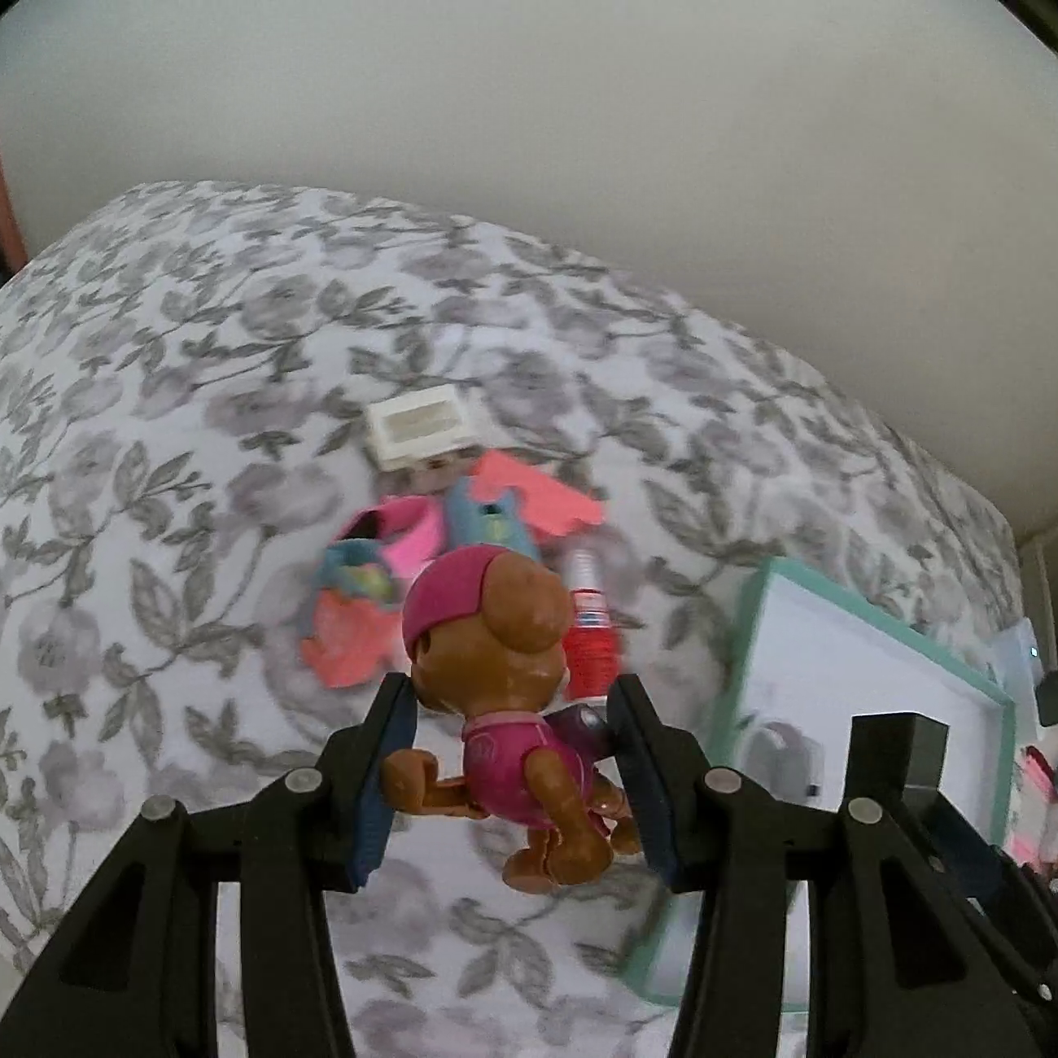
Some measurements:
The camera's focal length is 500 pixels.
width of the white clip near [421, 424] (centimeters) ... 5.5
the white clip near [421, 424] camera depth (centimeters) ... 25.2
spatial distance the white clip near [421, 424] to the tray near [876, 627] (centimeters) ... 29.7
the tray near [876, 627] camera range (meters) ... 0.247
